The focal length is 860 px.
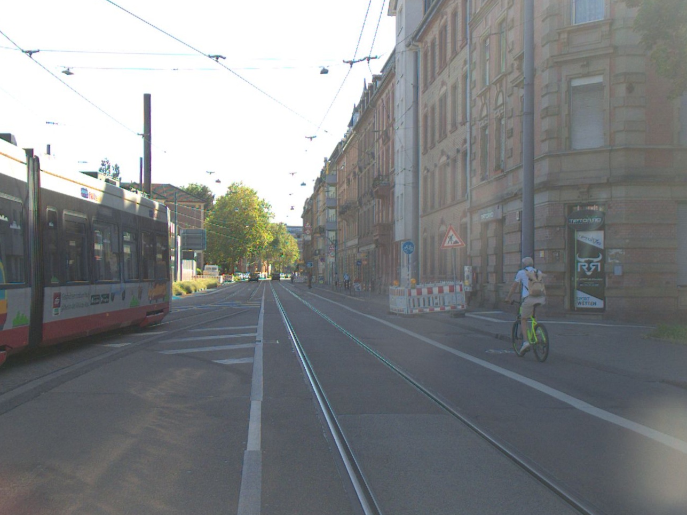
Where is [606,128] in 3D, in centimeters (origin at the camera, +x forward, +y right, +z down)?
(2582, 775, -364)

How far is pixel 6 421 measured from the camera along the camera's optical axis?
28.2 ft

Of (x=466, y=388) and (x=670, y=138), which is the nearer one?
(x=466, y=388)

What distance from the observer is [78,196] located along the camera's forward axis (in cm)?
1584

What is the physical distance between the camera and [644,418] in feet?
31.2

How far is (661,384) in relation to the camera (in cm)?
1236

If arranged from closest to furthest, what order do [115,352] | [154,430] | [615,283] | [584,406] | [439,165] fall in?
[154,430] → [584,406] → [115,352] → [615,283] → [439,165]

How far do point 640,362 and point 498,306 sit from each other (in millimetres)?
18461

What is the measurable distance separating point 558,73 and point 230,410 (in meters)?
20.4

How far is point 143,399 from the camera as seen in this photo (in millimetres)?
10043

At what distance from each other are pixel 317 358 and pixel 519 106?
57.7 feet

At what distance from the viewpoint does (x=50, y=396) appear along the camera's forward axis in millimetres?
10121

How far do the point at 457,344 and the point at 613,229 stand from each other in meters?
8.80

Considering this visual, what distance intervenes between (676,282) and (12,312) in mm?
19730

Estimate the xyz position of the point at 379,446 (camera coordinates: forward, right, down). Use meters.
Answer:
(7.64, 0.32, 1.60)

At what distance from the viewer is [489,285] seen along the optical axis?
3422 centimetres

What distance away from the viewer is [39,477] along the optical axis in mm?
6204

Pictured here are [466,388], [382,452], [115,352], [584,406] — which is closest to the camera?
[382,452]

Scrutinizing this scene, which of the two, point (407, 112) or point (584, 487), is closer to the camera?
point (584, 487)

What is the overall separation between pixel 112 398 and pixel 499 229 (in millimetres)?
25157

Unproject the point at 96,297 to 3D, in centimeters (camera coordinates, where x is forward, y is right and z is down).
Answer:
(1683, -487, 76)

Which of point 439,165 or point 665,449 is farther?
point 439,165

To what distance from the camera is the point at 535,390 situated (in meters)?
11.6
